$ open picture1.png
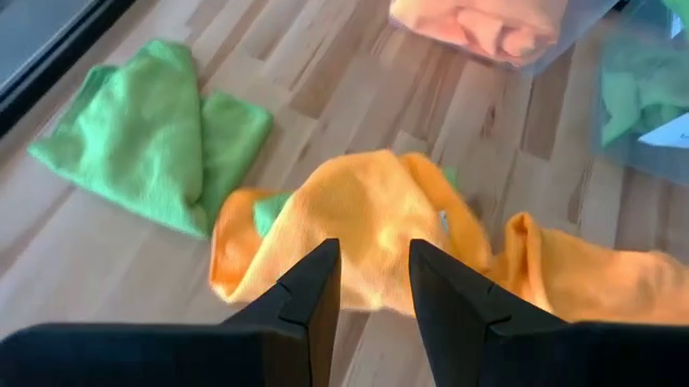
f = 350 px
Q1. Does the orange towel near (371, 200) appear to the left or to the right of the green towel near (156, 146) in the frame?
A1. right

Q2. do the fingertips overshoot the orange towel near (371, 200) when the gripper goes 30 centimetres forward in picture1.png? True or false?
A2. True.

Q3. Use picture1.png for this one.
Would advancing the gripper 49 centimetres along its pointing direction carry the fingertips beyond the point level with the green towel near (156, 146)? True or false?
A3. True.

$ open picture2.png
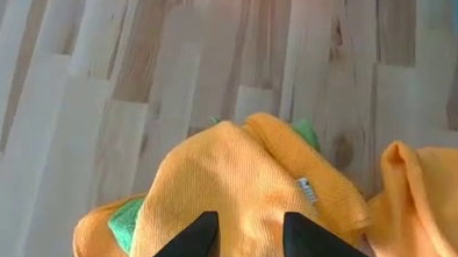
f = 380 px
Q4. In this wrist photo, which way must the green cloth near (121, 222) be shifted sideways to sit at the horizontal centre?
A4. right

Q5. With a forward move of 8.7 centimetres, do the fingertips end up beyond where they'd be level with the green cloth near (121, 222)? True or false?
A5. False.

